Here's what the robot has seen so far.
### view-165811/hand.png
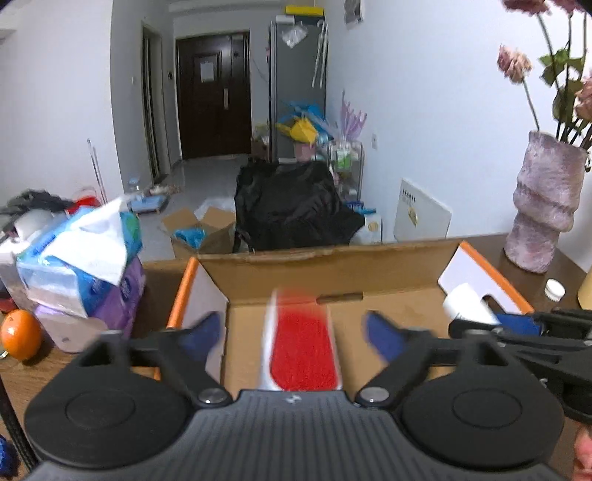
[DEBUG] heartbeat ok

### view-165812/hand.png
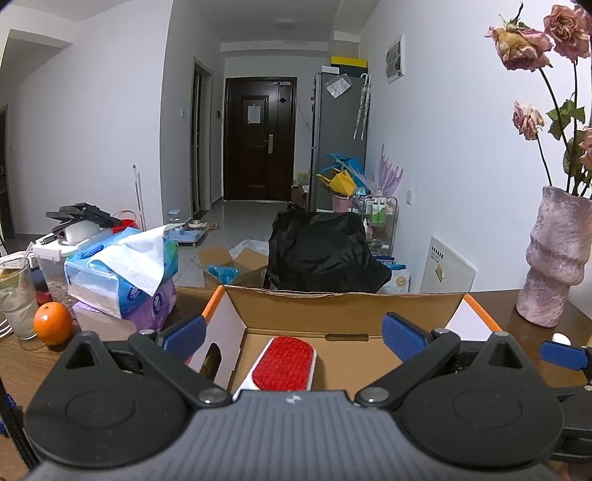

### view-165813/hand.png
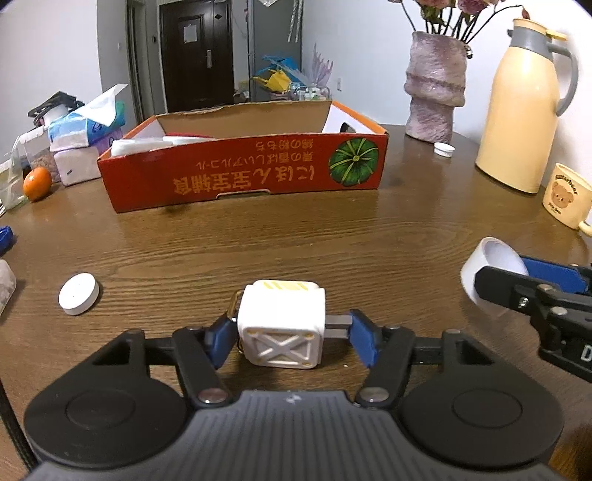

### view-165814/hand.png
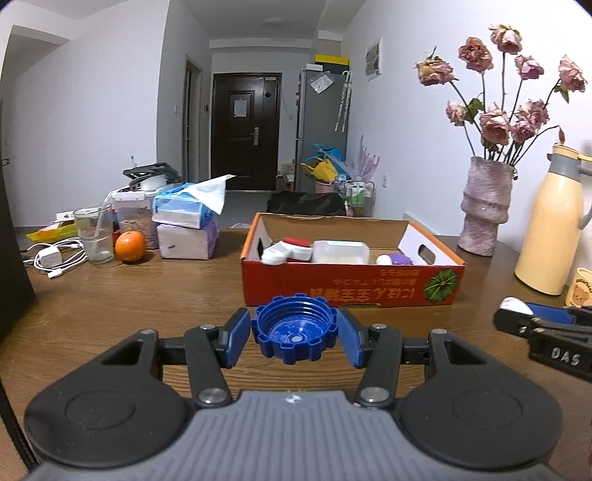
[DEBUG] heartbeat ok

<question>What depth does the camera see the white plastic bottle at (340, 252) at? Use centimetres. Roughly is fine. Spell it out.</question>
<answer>forty-two centimetres</answer>
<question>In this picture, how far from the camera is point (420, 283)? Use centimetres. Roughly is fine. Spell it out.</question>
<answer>thirty-seven centimetres</answer>
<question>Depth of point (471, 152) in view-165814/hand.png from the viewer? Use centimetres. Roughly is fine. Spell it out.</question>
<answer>ninety-four centimetres</answer>
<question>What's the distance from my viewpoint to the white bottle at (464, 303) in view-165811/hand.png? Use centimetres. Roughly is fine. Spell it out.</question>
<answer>seventeen centimetres</answer>
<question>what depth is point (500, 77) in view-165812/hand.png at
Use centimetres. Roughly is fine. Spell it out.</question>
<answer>sixty-six centimetres</answer>
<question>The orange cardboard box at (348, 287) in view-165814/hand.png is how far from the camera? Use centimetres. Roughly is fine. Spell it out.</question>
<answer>thirty-six centimetres</answer>
